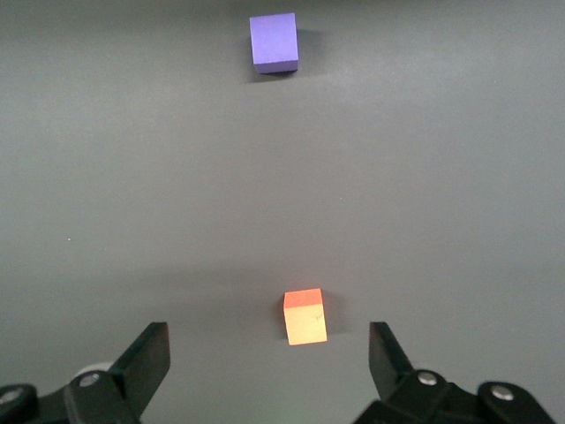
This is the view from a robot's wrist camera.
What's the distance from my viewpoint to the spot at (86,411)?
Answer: 93 millimeters.
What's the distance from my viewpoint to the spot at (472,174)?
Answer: 536 millimeters.
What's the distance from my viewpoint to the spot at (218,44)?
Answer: 515 millimeters.
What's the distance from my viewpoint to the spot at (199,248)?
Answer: 573 millimeters.
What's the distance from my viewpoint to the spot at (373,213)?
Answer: 552 millimeters.
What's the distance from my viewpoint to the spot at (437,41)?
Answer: 504 millimeters.
